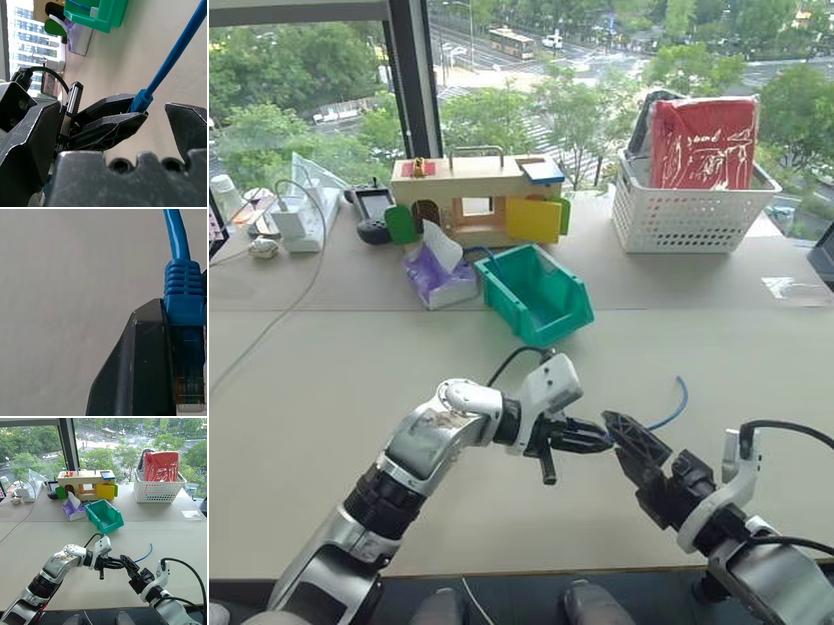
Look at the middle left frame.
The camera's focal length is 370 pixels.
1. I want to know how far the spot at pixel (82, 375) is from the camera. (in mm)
152 millimeters
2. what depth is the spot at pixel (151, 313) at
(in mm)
87 millimeters
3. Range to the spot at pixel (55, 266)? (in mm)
183 millimeters
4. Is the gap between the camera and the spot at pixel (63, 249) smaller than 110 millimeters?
no
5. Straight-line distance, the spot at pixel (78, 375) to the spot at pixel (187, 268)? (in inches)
2.9 inches
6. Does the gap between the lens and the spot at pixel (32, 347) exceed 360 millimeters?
no
